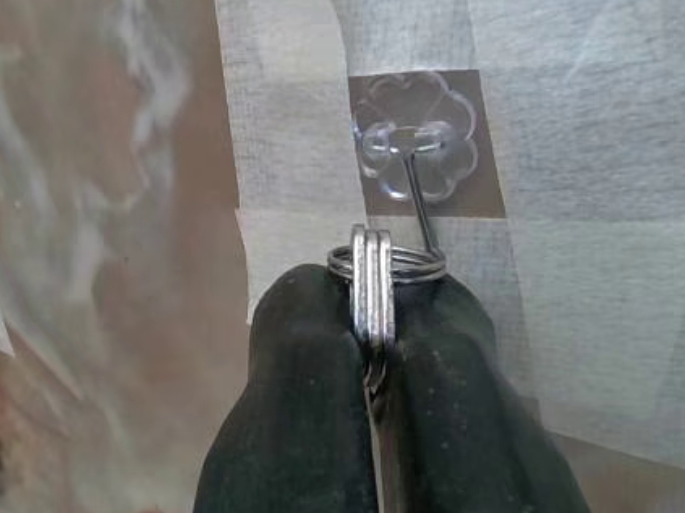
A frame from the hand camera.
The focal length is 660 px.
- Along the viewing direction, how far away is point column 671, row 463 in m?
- 0.11 metres
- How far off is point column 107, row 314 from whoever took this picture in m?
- 0.18 metres
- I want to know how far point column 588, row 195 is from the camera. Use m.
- 0.10 metres
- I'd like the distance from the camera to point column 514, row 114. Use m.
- 0.10 metres
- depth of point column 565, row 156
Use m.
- 0.10 metres
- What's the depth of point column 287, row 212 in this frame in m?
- 0.14 metres
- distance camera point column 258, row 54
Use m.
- 0.13 metres
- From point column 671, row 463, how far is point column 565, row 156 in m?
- 0.06 metres
